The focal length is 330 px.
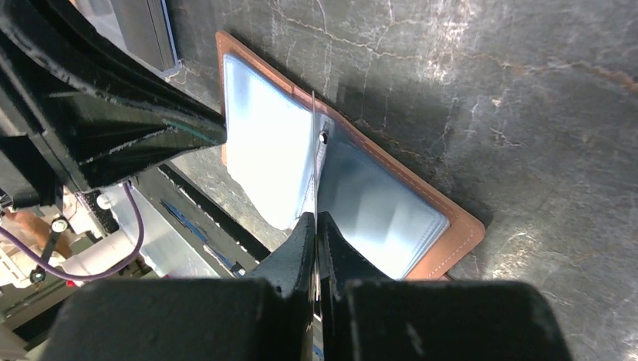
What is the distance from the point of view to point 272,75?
16.2 centimetres

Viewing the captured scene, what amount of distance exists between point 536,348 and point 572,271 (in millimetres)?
104

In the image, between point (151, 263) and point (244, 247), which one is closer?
point (244, 247)

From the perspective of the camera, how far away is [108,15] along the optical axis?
0.246 metres

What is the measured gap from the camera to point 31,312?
4354 mm

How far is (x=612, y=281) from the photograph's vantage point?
0.103 meters

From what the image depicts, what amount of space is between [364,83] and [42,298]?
592.6 cm

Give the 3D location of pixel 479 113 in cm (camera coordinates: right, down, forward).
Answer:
(5.1, -2.1, 10.6)

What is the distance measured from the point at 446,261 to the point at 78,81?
0.551 ft

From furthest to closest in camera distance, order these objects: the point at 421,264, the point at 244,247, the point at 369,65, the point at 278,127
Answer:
the point at 244,247 > the point at 278,127 > the point at 421,264 > the point at 369,65

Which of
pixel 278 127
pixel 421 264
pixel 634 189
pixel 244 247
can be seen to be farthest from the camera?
pixel 244 247

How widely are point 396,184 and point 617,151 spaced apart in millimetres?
72

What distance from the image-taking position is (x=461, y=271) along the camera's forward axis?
0.471 ft

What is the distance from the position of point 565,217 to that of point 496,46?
5.7 cm

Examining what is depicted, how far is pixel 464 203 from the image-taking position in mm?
126

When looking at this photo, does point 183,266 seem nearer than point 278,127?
No

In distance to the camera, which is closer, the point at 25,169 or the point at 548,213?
the point at 548,213

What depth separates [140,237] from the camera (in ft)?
1.602

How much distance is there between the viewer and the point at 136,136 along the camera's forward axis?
0.176m

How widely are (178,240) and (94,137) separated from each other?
0.352 metres

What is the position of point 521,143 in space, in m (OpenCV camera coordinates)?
(0.062, -0.011, 0.101)

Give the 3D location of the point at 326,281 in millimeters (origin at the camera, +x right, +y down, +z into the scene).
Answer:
(2, 23, 77)

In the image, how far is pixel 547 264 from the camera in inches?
4.52
